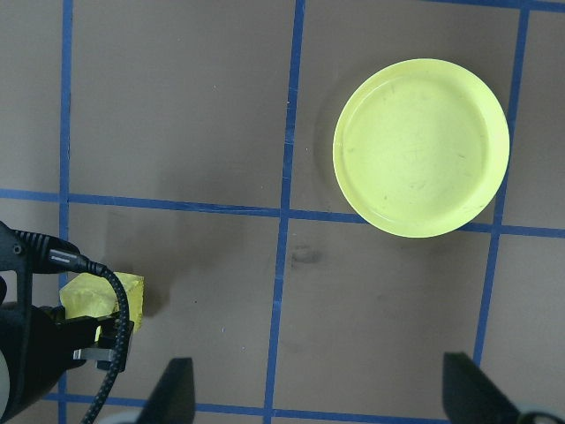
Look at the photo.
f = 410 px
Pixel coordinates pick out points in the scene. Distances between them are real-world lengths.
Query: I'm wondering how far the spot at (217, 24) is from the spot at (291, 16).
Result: Approximately 0.078 metres.
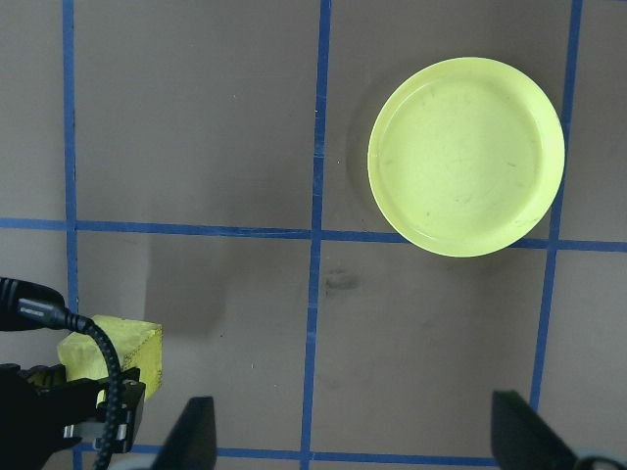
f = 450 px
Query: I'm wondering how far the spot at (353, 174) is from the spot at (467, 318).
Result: Approximately 0.189 metres.
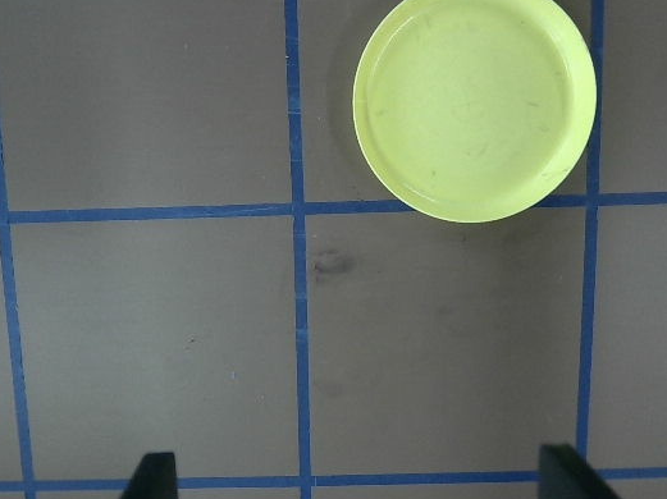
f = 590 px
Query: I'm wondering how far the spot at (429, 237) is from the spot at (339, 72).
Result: Approximately 0.151 metres.
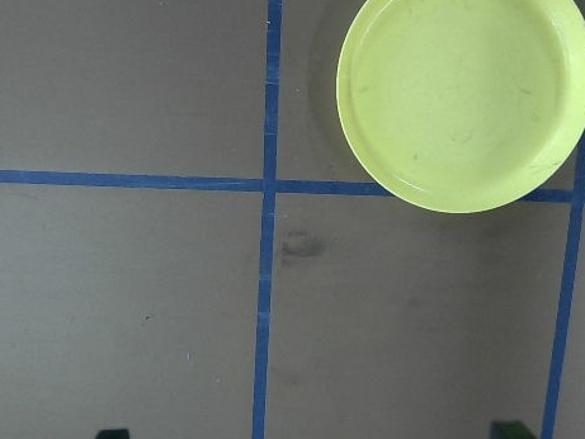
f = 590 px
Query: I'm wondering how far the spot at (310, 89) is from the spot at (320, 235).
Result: Approximately 0.112 metres.
